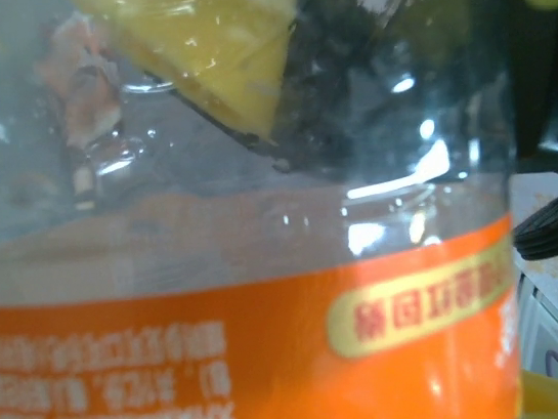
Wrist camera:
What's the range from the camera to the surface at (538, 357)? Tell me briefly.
I'd estimate 58.0 centimeters.

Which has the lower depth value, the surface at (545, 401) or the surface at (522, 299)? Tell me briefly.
The surface at (545, 401) is closer.

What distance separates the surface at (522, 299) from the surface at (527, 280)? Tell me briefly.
Roughly 5.0 centimeters in a straight line.

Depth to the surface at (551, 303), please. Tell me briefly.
Roughly 64.7 centimeters.

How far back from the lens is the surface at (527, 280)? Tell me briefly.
Estimated at 65.3 centimeters.

